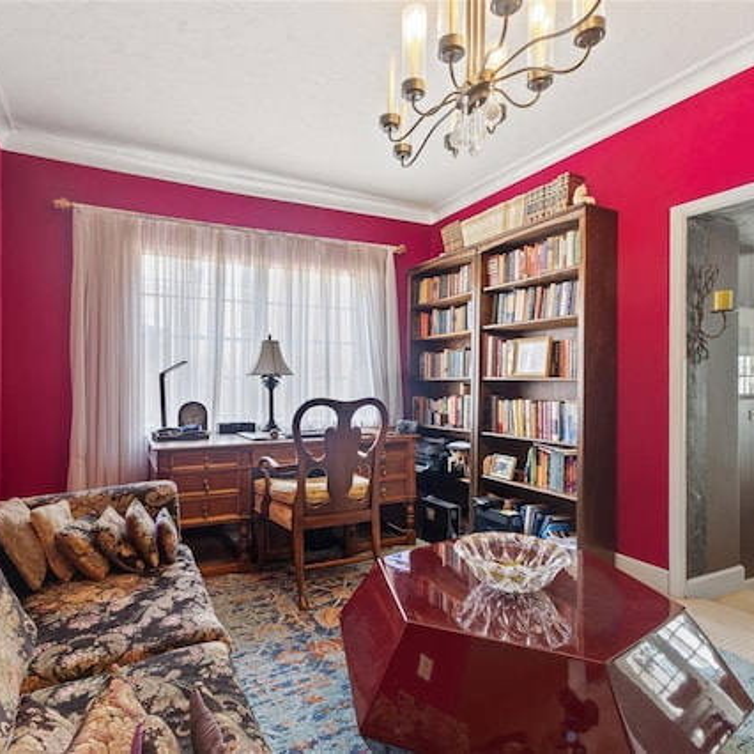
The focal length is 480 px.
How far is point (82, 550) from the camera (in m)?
1.746
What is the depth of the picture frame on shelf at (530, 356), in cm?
312.1
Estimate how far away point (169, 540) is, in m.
1.932
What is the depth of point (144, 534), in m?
1.859
